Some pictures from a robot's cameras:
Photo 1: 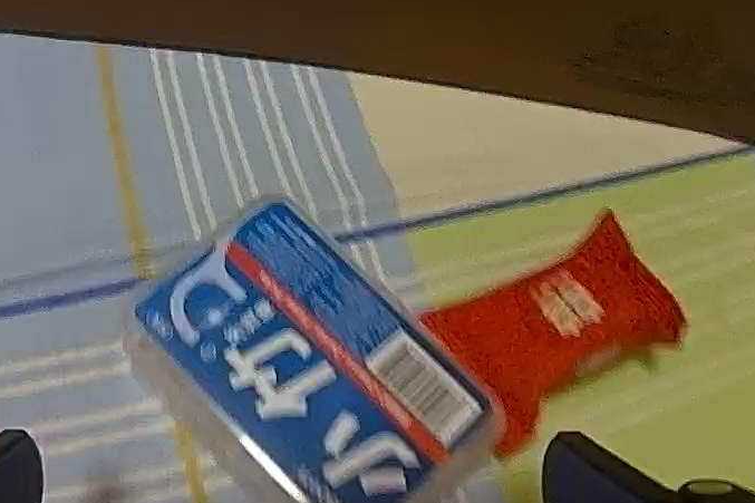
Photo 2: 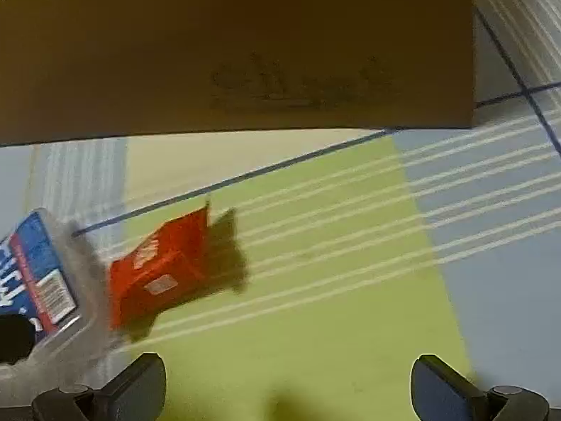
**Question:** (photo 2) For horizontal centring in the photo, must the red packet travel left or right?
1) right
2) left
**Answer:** 1

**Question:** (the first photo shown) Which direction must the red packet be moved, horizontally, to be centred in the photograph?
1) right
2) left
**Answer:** 2

